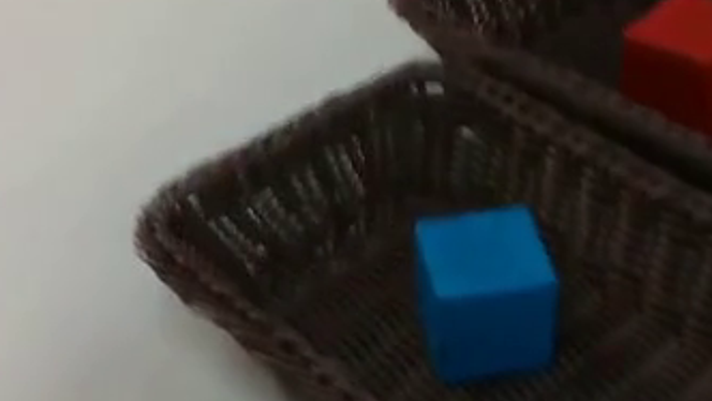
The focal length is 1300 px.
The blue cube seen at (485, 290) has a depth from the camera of 513 millimetres.
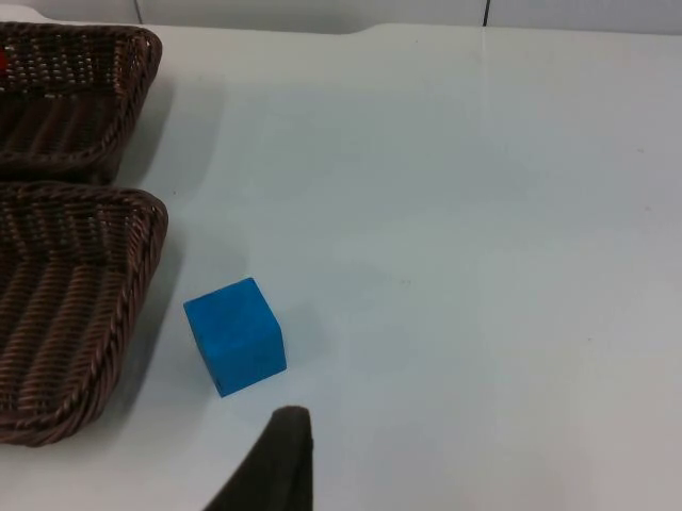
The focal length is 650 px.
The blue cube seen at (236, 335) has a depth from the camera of 406 millimetres.
